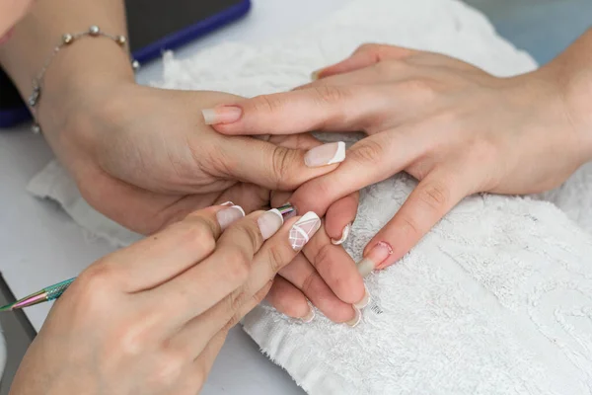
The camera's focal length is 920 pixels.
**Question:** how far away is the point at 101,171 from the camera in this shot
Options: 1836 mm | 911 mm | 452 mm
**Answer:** 452 mm

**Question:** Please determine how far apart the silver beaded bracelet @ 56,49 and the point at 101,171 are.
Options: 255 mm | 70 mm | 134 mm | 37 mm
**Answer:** 70 mm

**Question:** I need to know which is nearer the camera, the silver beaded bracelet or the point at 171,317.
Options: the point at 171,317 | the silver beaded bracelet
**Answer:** the point at 171,317

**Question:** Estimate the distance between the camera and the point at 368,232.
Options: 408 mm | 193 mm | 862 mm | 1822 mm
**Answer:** 408 mm

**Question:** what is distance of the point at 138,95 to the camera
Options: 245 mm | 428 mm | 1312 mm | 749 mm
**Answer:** 428 mm

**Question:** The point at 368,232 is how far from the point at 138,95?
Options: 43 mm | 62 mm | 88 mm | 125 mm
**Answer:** 125 mm

